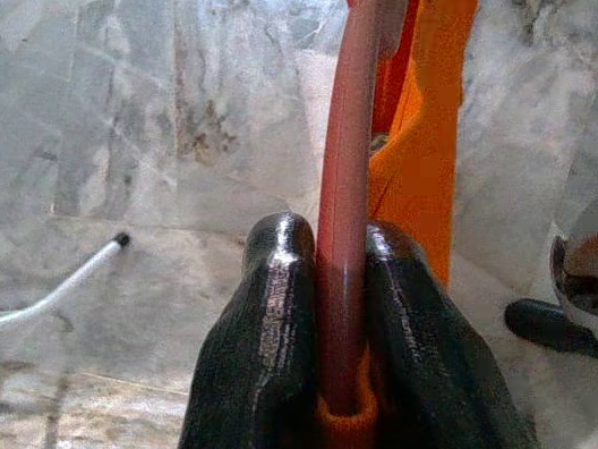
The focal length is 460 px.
point x=566, y=261 depth estimate:
15in
point x=338, y=297 z distance from camera:
3in
point x=312, y=85 range from camera:
39in
distance camera to point x=196, y=265:
34in
point x=220, y=166 distance from viewpoint:
38in
point x=36, y=448 distance to camera:
31in
